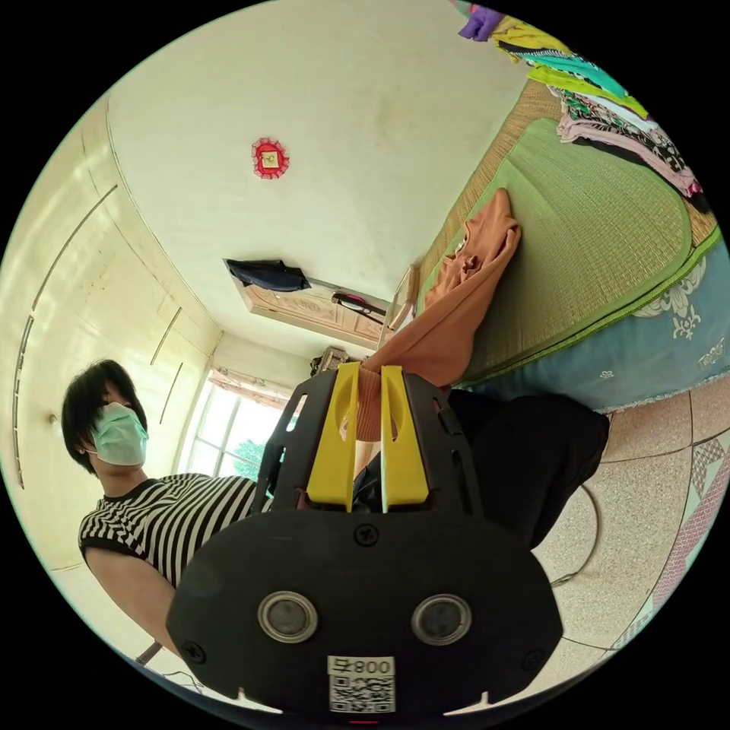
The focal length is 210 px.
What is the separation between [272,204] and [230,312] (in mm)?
2134

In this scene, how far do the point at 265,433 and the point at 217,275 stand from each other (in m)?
2.632

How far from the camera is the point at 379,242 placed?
1217 millimetres

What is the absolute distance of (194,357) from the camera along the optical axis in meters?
2.772

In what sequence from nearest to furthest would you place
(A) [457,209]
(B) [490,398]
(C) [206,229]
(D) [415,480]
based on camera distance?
(D) [415,480]
(B) [490,398]
(A) [457,209]
(C) [206,229]

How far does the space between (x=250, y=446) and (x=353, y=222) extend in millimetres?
3696

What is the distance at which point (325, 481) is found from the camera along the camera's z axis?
0.207 feet

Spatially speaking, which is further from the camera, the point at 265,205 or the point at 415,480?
the point at 265,205

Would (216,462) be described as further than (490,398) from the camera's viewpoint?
Yes

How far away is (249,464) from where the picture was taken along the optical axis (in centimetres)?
318.3

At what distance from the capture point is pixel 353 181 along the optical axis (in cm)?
84.8

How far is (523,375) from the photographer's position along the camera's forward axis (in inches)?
12.29

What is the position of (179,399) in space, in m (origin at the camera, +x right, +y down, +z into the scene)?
(-3.143, 0.502, 2.686)

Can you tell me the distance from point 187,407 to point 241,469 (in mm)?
1468

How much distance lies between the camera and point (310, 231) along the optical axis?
122.0cm

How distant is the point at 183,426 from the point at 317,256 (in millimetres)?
3836

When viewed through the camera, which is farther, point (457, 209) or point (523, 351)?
point (457, 209)

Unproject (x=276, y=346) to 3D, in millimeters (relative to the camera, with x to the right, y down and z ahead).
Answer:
(-1596, -397, 3461)

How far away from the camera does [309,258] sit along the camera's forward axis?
146.7cm

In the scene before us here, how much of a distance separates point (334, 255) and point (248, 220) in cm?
70.1

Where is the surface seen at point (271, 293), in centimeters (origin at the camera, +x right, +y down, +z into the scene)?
(-106.3, -83.4, 210.8)

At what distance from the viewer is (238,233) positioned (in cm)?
127.6

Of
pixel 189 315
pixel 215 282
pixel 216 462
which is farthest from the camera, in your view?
pixel 216 462
